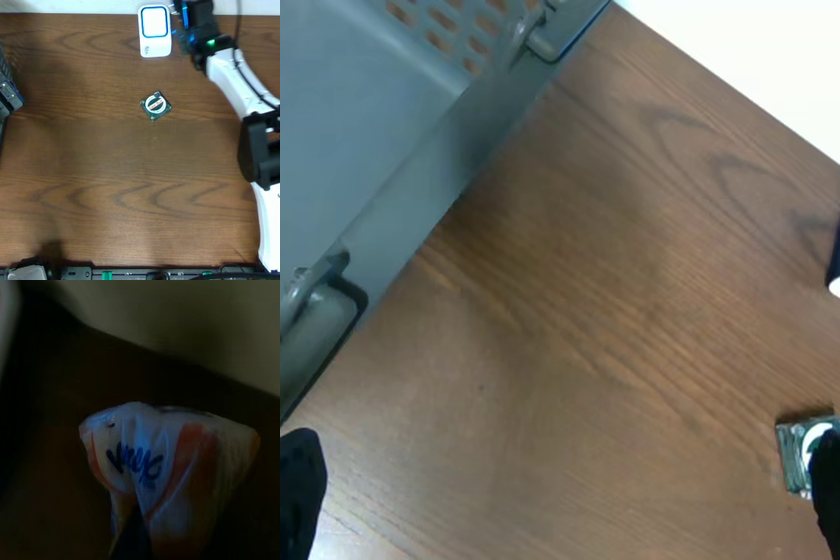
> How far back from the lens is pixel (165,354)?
around 24 cm
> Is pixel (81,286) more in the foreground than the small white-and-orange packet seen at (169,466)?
no
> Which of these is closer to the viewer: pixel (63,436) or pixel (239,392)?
pixel (63,436)
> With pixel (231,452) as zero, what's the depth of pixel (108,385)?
around 15 cm
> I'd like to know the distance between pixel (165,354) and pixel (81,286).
around 8 cm
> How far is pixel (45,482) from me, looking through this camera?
around 19 cm
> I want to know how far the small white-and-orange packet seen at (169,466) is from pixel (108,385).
around 16 cm
